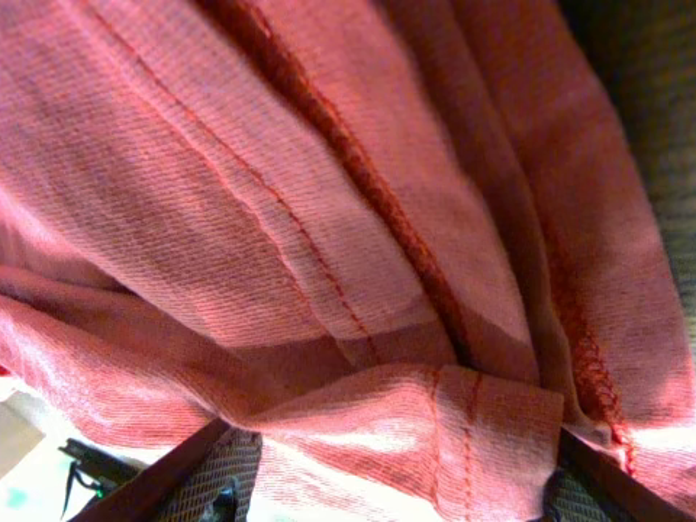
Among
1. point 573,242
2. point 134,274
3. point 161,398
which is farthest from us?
point 161,398

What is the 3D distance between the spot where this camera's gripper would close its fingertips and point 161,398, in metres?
0.05

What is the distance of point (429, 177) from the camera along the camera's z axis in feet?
0.20

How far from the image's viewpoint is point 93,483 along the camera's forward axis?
67.0 centimetres

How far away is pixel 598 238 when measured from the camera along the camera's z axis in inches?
2.33

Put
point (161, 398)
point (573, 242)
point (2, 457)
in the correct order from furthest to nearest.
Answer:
point (2, 457) → point (161, 398) → point (573, 242)

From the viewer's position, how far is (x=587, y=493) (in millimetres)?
61

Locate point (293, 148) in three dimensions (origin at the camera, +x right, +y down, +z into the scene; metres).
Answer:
(-0.007, -0.015, 0.062)

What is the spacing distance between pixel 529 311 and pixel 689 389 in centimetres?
2.6

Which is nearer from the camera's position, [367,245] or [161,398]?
[367,245]

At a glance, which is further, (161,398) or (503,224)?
(161,398)

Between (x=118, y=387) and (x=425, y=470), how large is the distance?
0.232 ft

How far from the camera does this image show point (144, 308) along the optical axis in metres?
0.11

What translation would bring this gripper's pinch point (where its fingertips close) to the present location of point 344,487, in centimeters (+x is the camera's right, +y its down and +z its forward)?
(-0.8, 1.9, 1.8)

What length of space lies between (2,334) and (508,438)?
0.13 meters

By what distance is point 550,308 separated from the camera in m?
0.07

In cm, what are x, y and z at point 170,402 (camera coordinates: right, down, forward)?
(-3.8, 3.1, 10.6)

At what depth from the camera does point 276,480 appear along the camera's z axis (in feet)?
0.41

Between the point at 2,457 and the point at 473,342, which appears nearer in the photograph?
the point at 473,342

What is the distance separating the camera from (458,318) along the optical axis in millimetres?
71

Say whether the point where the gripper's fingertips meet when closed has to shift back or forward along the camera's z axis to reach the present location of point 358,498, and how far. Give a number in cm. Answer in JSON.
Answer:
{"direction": "forward", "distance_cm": 2.0}

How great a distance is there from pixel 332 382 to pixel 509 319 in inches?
1.39

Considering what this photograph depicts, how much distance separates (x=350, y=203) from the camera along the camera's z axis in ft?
0.21

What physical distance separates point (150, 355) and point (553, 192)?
87 millimetres

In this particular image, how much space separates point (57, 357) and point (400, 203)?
97mm

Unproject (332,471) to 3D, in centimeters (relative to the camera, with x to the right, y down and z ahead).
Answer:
(-0.3, 4.6, 10.2)

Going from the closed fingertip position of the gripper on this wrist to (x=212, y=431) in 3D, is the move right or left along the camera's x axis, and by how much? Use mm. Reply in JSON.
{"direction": "left", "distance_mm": 30}
